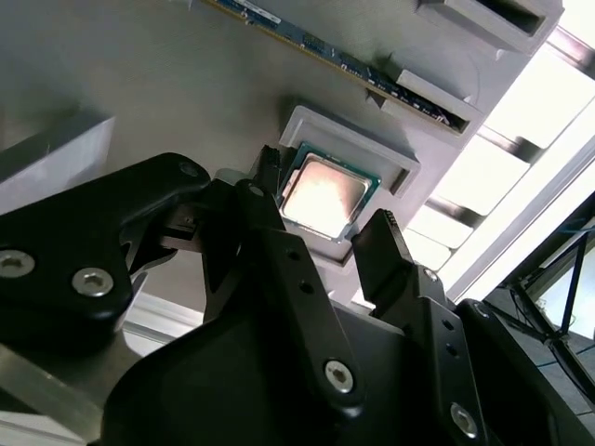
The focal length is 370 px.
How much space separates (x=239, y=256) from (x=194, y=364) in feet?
0.132

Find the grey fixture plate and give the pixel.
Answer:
(140, 84)

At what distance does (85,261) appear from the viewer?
0.068 meters

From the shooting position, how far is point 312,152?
0.488ft

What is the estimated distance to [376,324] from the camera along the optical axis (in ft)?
0.302

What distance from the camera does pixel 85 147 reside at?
14.6cm

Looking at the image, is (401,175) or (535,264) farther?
(535,264)

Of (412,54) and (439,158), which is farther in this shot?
(439,158)

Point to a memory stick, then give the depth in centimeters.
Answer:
(316, 45), 12.8 centimeters

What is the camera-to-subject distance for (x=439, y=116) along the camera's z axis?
0.128m

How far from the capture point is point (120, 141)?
16.1 centimetres

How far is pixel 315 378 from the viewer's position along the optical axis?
0.202 ft

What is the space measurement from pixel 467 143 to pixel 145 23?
0.441 feet

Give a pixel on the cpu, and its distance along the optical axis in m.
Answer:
[325,194], 0.157 m

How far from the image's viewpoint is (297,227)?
0.556 ft

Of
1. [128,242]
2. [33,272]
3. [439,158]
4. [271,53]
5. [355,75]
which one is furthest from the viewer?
[439,158]

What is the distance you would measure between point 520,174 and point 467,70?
62 mm

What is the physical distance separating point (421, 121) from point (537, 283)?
4.176 ft

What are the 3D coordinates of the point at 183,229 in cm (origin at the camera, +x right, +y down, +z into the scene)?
(-3.3, 0.2, 10.9)

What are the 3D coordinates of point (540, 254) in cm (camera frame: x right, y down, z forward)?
(72.5, 9.9, 108.2)
